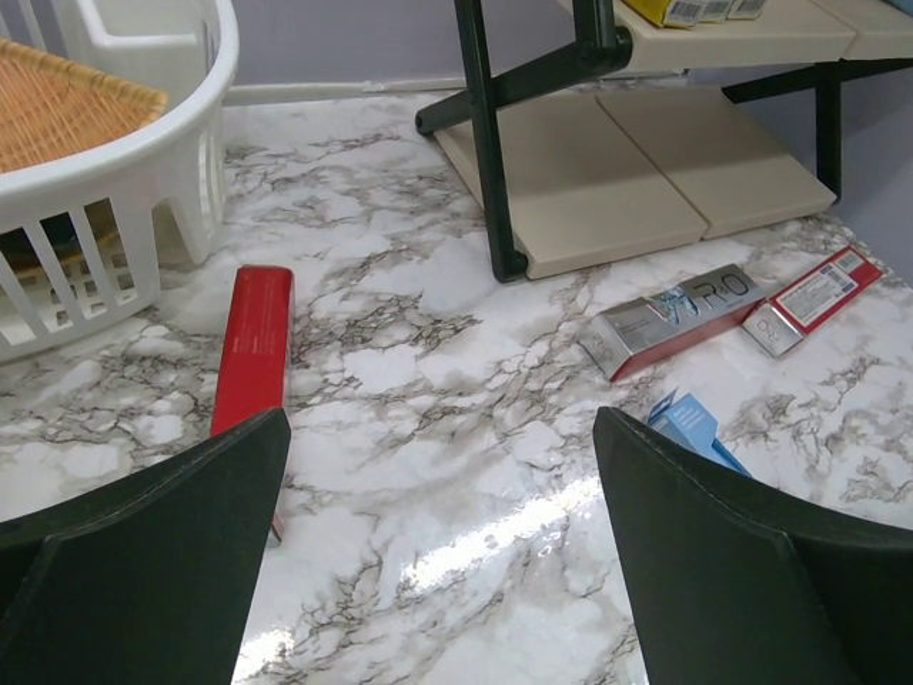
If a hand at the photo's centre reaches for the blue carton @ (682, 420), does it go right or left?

right

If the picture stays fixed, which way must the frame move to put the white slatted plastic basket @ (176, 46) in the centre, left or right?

left

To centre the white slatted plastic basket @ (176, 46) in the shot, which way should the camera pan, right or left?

left

